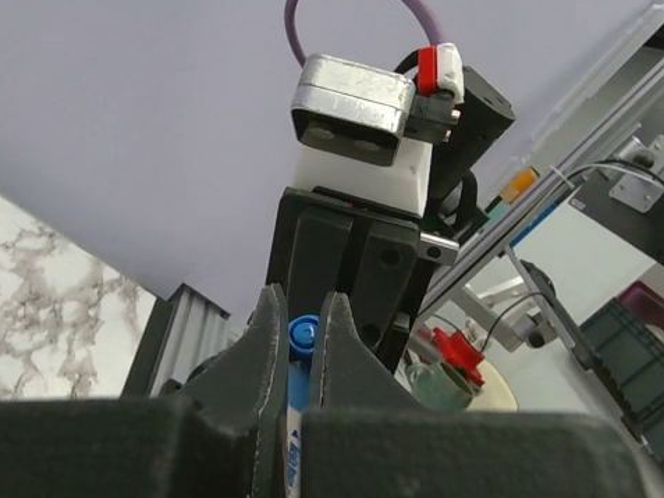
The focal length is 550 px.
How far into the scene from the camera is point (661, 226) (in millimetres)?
698

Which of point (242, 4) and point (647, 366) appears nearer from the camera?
point (242, 4)

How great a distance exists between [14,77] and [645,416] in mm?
2391

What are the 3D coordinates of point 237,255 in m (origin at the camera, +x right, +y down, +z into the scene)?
(-0.146, 0.009, 0.844)

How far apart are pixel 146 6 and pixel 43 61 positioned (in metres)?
0.152

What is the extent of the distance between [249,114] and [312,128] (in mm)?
577

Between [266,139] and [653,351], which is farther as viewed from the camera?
[653,351]

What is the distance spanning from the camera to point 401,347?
25.7 cm

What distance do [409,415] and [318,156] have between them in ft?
0.662

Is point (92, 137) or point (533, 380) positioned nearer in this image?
point (92, 137)

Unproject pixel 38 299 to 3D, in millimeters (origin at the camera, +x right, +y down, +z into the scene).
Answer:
(-333, 57, 617)

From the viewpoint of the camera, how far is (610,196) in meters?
0.837

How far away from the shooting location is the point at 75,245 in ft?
2.620

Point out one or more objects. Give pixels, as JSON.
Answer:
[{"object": "white barrel", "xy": [291, 452]}]

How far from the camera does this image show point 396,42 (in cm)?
74.7

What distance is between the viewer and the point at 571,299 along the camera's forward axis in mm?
2838

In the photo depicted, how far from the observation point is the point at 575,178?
76.7 cm

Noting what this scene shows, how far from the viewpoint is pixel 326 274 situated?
0.725 ft
